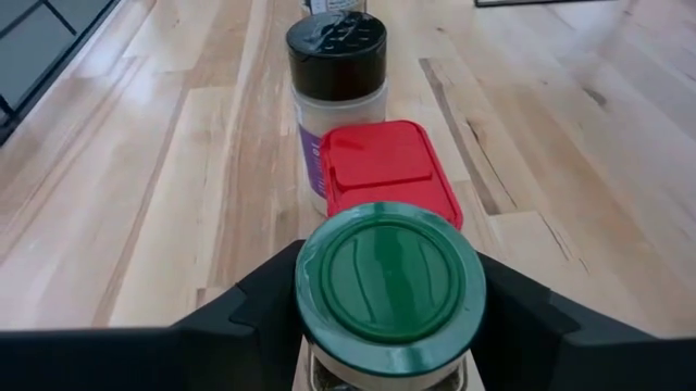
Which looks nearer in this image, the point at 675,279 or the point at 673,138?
the point at 675,279

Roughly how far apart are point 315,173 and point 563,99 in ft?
0.778

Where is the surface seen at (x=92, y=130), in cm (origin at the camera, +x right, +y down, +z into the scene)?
(-21.8, -5.8, 29.7)

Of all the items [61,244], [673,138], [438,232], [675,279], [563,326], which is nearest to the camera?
[563,326]

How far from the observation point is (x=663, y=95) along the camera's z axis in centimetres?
29.9

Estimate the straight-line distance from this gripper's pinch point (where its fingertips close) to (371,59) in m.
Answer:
0.087

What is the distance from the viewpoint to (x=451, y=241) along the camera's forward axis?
3.36 inches

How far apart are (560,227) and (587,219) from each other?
20 millimetres

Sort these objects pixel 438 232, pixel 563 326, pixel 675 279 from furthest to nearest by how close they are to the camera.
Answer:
1. pixel 675 279
2. pixel 438 232
3. pixel 563 326

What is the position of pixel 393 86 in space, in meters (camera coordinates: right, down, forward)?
(0.040, -0.103, 0.322)

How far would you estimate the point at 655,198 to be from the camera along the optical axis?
0.746 ft

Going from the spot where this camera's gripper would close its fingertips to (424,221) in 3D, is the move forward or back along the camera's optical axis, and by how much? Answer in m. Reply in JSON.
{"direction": "back", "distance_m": 0.019}

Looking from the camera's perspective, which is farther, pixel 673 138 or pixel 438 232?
pixel 673 138

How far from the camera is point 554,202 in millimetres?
229

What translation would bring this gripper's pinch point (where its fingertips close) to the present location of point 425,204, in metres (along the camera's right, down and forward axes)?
(0.017, -0.016, 0.019)

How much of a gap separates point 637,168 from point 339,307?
0.269 meters

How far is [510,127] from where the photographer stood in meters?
0.278

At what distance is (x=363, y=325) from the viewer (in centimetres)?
7.4

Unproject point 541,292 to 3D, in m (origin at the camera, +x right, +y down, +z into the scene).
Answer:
(0.040, 0.020, 0.073)

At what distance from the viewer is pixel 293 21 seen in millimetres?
415

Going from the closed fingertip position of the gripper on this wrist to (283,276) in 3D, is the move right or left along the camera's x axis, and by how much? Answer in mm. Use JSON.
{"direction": "left", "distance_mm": 25}

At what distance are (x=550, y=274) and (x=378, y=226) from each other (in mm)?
154

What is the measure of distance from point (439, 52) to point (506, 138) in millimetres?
137

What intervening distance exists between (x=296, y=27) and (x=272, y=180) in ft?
0.384

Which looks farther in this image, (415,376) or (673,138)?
(673,138)

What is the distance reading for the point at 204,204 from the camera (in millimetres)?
239

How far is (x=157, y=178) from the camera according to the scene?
0.257 m
